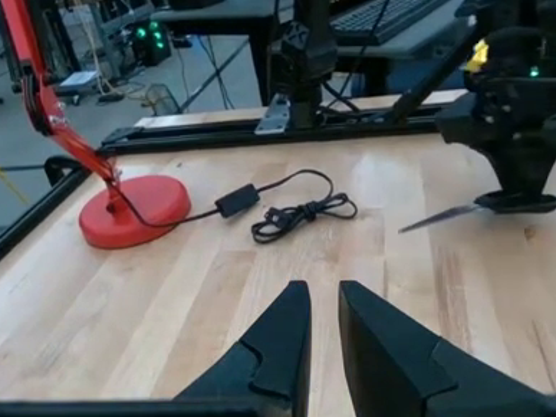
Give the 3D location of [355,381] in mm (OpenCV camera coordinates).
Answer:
(15, 34, 90)

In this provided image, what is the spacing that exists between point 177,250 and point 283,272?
0.464 ft

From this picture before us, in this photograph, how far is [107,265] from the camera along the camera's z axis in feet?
1.789

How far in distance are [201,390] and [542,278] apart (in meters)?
0.432

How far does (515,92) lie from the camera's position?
0.423 metres

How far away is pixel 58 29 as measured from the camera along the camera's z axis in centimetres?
493.6

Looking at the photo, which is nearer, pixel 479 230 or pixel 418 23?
pixel 479 230

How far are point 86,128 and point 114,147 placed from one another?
333.7 centimetres

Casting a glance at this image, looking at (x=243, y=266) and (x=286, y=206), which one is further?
(x=286, y=206)

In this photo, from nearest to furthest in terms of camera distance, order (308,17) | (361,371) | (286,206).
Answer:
(361,371) → (286,206) → (308,17)

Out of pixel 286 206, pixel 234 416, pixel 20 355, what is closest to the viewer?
pixel 234 416

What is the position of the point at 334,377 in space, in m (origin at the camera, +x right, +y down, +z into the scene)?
(0.044, 0.132, 0.362)

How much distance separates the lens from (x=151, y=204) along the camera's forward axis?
59.4 cm

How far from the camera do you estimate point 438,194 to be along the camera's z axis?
55.5 cm

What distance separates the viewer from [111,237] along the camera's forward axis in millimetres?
564

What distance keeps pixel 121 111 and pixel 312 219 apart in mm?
3892

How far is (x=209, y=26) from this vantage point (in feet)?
3.930

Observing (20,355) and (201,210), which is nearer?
(20,355)

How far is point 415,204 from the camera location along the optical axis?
545mm

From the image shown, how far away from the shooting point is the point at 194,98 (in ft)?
11.925

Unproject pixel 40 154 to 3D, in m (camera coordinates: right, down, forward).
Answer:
(-1.808, -0.410, 3.525)

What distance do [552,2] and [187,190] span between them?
0.482 meters

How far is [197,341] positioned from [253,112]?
1.886 feet
